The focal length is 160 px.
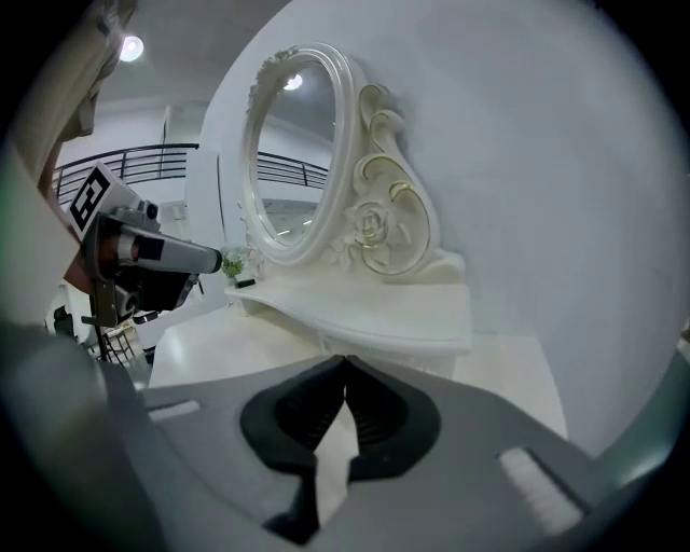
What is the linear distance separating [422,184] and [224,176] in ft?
4.127

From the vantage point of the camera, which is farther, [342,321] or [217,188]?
[217,188]

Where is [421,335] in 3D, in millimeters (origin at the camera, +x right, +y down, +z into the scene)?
(58, 48, 116)

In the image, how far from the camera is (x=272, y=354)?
0.276m

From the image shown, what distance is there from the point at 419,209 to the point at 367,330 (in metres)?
0.168

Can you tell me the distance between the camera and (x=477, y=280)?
198 millimetres

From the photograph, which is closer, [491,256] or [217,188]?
[491,256]

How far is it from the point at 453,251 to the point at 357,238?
0.147 metres

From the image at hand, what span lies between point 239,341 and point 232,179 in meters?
0.902

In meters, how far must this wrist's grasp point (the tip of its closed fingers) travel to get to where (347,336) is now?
0.038

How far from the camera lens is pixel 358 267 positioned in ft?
0.960

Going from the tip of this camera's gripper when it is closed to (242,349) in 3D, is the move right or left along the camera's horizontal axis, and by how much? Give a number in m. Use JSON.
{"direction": "left", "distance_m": 0.221}

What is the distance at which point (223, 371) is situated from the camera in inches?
9.04

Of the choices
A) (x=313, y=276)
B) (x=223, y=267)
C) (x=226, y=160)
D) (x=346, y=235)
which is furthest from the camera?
(x=226, y=160)

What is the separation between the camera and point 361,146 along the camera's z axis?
0.716 feet

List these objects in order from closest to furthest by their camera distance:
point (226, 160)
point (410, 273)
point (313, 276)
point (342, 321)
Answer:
1. point (342, 321)
2. point (410, 273)
3. point (313, 276)
4. point (226, 160)

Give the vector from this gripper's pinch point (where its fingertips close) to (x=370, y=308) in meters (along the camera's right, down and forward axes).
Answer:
(0.034, -0.013, 0.081)

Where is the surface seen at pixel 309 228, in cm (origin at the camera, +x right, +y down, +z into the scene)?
(-7.7, -9.7, 32.6)

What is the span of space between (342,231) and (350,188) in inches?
3.10

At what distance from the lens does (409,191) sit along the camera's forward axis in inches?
7.79

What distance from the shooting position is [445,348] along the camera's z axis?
0.325 feet

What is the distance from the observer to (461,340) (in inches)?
3.87

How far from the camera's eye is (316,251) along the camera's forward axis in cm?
34.2

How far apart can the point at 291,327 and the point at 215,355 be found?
0.626 ft

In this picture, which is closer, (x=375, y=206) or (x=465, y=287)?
(x=465, y=287)

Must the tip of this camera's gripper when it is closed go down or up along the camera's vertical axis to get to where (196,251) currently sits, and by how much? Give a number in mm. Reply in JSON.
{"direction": "up", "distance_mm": 75}

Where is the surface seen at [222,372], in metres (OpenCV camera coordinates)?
(-0.226, 0.178, 0.226)
